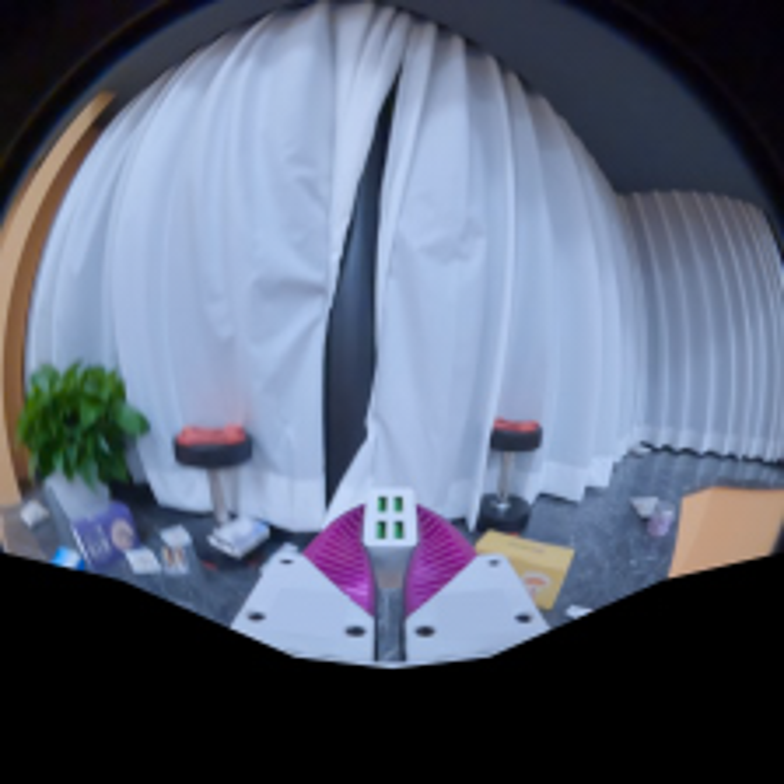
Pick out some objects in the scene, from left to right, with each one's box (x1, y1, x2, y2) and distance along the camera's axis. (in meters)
1. red and black stool: [175, 427, 252, 525], 0.457 m
2. white curtain: [329, 24, 640, 522], 0.596 m
3. yellow cardboard box: [476, 532, 574, 609], 0.383 m
4. red and black stool: [476, 420, 542, 532], 0.682 m

